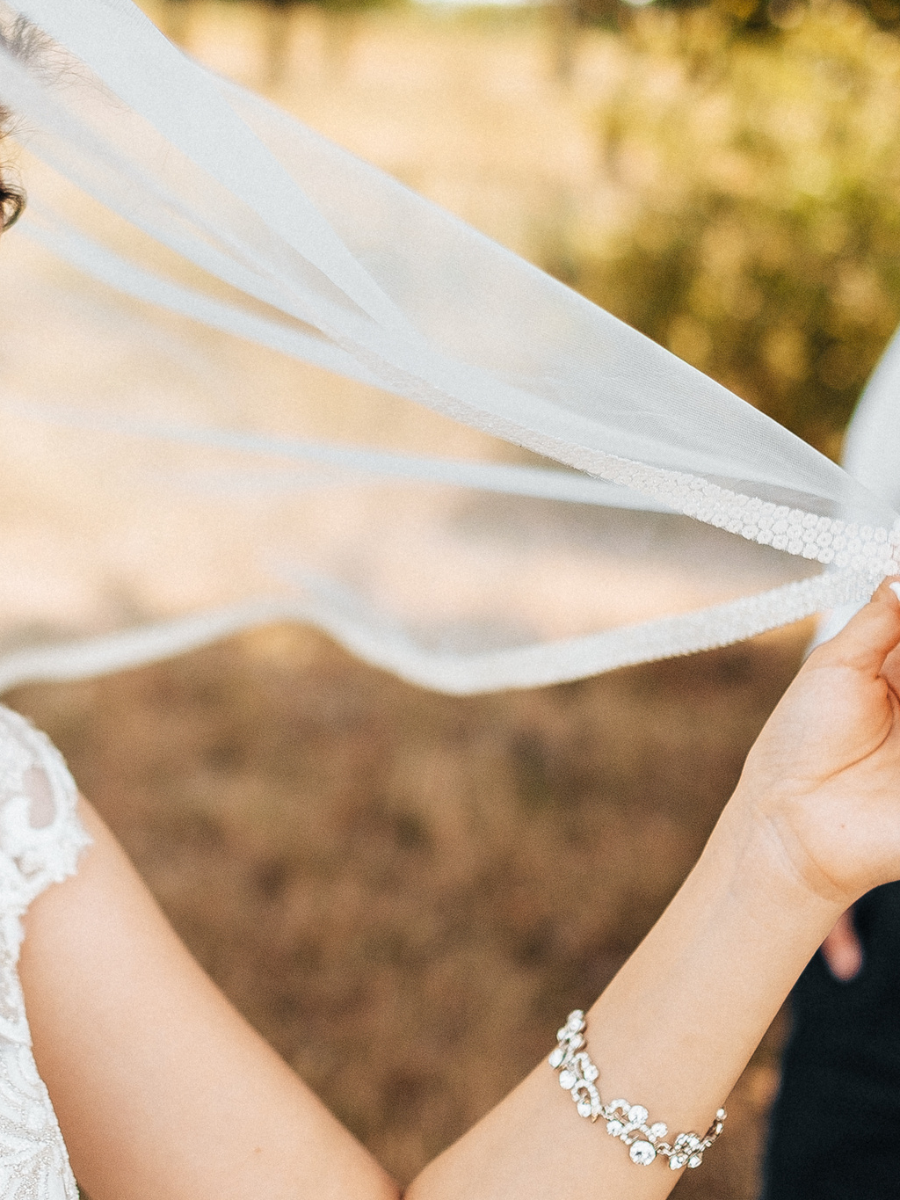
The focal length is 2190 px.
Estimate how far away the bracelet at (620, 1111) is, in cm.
77.0
